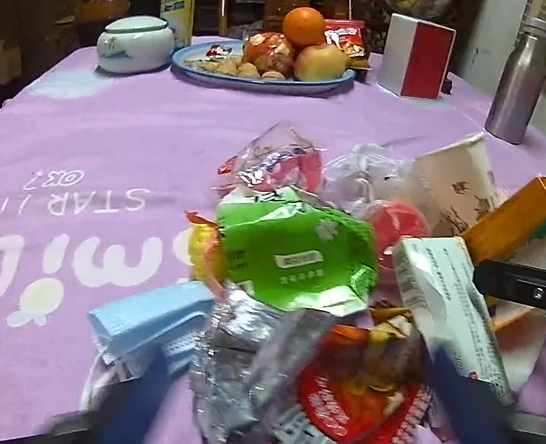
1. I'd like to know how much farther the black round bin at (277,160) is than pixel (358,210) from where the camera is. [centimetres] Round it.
This photo doesn't show any black round bin.
2. What distance is pixel (141,331) from the camera at (centimetres)? Round it.
16 cm
3. Tell me the distance from the viewpoint to the tabletop at (52,146). [centimetres] Round it.
35 cm
